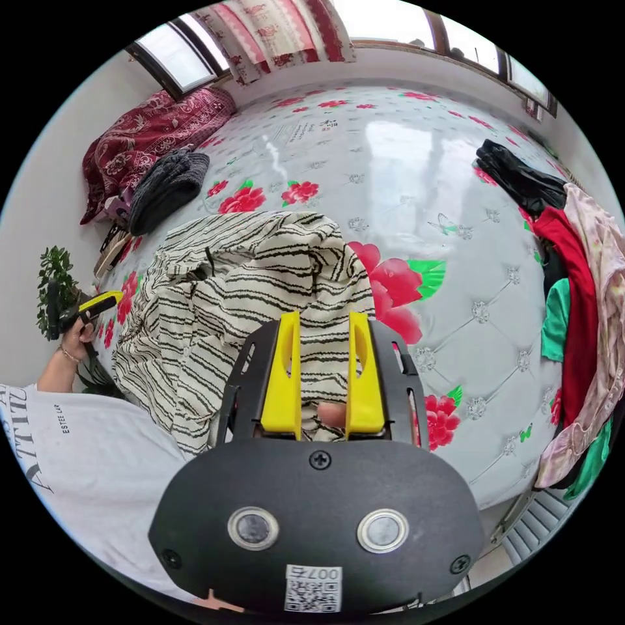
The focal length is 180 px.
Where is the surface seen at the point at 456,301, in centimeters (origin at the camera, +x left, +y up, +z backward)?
(-23.2, 2.8, -24.3)

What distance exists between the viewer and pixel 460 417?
201mm

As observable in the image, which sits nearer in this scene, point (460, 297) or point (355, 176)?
point (460, 297)

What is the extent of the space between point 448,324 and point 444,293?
51mm

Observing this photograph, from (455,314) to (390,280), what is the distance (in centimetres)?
12.0

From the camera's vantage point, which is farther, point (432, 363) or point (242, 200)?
point (242, 200)

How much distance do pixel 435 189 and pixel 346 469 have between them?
50.6cm

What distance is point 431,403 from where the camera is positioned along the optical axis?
0.718 ft

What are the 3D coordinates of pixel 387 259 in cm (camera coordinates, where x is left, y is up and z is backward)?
(-12.7, 10.1, -29.1)

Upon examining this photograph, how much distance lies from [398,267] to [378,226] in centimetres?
9.8

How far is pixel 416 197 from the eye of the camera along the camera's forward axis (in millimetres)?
308

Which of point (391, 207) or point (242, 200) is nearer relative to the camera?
point (391, 207)

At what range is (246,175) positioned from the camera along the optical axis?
478mm

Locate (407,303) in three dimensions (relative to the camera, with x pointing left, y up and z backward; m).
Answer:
(-0.147, 0.023, -0.264)

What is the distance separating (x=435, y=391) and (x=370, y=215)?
1.098 feet

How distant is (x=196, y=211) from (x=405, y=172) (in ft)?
2.17

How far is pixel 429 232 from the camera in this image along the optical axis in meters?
0.28

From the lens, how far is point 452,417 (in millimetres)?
205

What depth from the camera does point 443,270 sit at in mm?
261

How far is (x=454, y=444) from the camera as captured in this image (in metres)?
0.19

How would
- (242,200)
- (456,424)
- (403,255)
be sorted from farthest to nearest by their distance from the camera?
(242,200)
(403,255)
(456,424)

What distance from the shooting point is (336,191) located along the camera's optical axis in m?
0.36

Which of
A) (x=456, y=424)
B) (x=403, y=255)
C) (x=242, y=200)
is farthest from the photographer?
(x=242, y=200)
